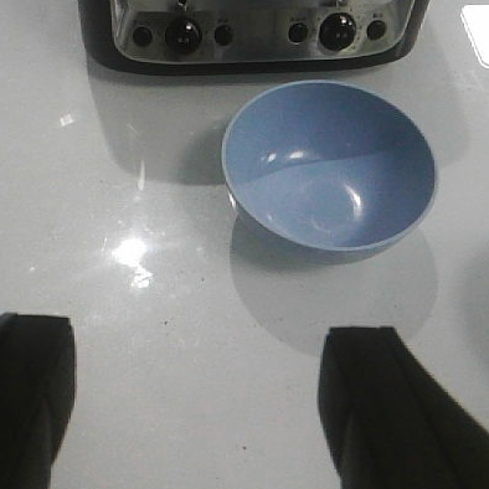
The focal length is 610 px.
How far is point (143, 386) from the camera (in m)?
0.356
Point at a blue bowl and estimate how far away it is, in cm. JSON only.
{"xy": [328, 169], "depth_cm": 43.8}
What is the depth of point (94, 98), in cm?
48.2
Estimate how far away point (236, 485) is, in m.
0.328
